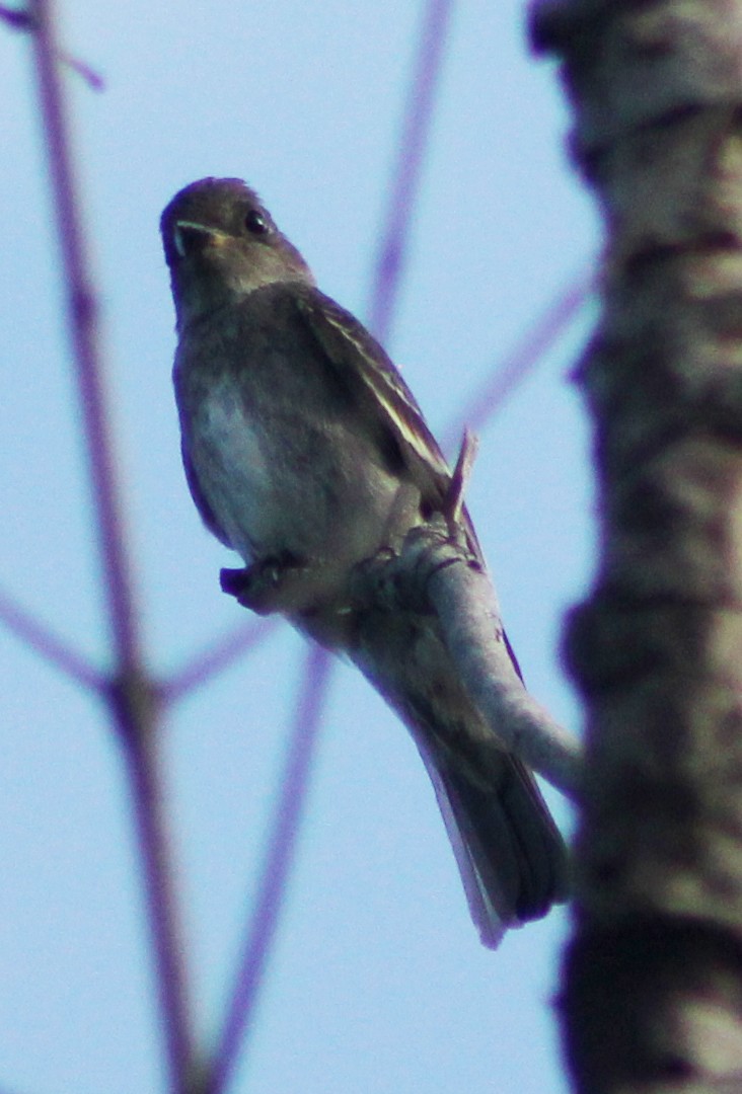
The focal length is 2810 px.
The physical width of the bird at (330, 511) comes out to 0.04 m.
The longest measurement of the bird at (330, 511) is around 0.14 m.
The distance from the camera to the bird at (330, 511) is 0.48 m.
